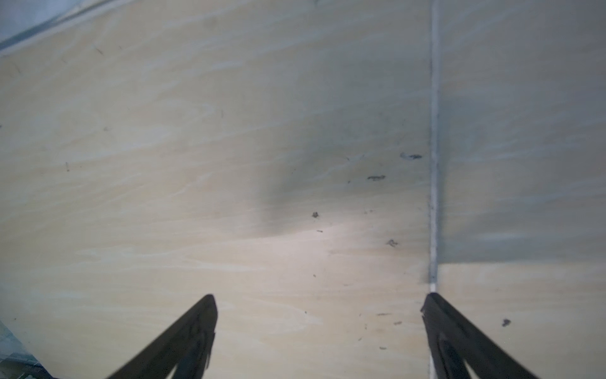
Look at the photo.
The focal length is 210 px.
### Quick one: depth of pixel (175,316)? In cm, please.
17.9 centimetres.

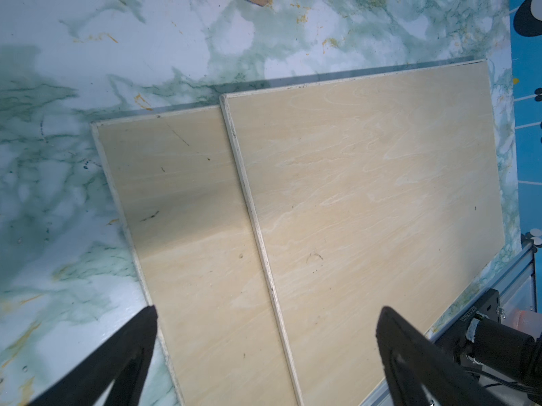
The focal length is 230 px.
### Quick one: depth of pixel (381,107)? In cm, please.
24.8 centimetres.

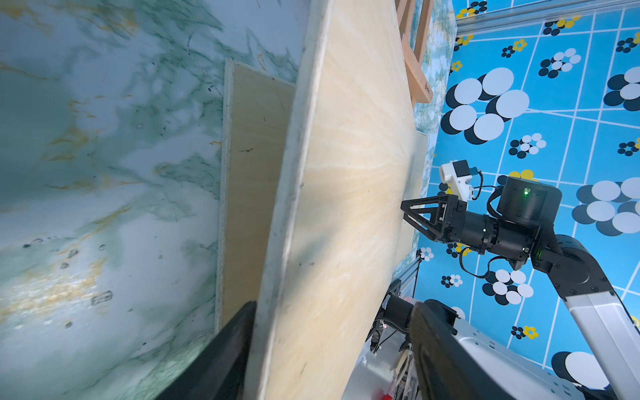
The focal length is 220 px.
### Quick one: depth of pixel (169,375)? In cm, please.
17.1 centimetres.

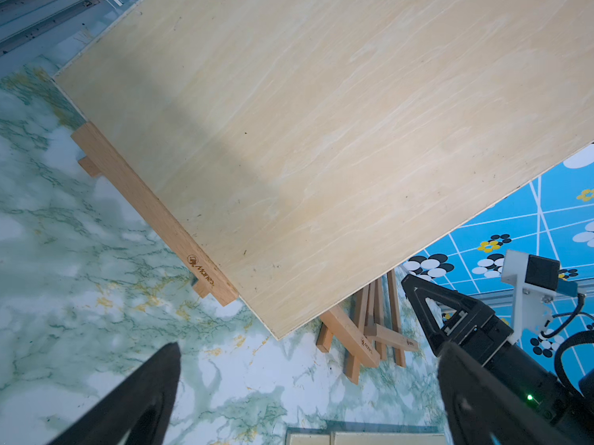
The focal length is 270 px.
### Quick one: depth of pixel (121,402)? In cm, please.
7.1 centimetres.

